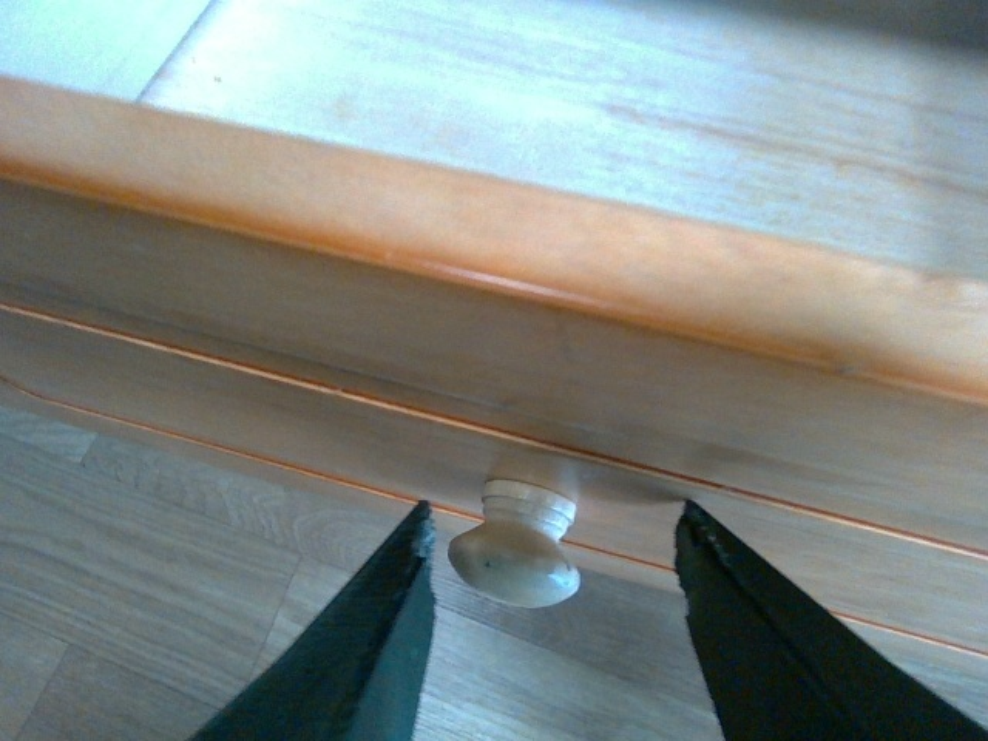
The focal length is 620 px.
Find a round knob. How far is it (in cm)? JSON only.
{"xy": [513, 559], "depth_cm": 10.5}
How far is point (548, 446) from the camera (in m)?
0.093
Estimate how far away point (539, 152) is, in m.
0.204
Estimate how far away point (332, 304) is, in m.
0.070
